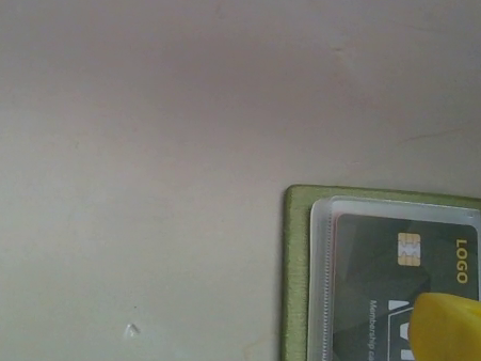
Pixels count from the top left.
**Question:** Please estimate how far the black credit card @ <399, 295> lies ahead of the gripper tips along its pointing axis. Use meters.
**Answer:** About 0.040 m

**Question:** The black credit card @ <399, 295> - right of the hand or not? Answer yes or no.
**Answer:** Yes

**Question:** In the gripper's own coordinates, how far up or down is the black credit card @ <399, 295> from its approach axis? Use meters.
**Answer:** 0.031 m down

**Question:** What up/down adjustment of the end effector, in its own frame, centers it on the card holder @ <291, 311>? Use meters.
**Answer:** 0.040 m down

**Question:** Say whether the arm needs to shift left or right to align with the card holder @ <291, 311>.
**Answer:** Right

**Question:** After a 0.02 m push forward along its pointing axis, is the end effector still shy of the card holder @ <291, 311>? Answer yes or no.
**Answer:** Yes

